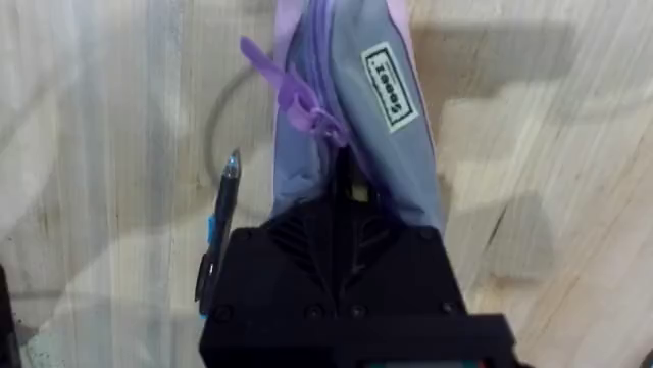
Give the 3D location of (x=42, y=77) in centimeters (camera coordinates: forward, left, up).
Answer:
(25.6, 19.8, 7.0)

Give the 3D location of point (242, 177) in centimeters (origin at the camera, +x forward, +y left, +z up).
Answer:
(26.5, 6.3, 0.1)

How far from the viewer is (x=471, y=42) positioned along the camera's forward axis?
0.701 feet

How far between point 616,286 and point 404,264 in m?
0.213

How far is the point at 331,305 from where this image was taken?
0.122m

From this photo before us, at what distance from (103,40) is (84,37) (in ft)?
0.044

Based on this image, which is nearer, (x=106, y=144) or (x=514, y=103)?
(x=514, y=103)

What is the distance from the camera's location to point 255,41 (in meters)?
0.229

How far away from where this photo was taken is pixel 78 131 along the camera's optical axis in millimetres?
268

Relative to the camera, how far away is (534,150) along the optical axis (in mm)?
232

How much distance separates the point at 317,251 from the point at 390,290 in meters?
0.034

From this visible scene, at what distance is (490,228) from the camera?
255mm

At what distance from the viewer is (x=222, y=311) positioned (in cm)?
12.5

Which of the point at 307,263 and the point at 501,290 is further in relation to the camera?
the point at 501,290

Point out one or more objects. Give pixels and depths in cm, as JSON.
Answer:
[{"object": "bag", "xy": [383, 113], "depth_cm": 17.9}, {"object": "dark pen", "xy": [216, 230], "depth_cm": 27.6}]

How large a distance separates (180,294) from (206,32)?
21.1cm

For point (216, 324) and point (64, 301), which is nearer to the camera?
point (216, 324)

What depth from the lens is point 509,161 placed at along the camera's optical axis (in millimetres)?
236
